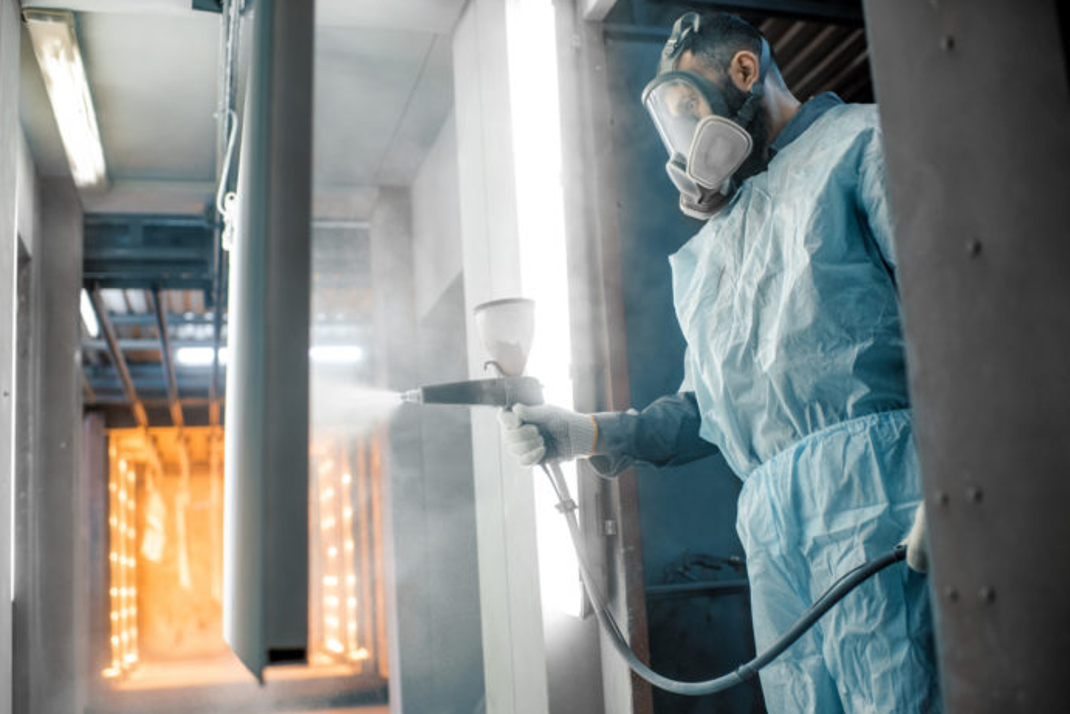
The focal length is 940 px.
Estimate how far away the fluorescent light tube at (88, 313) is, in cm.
638.5
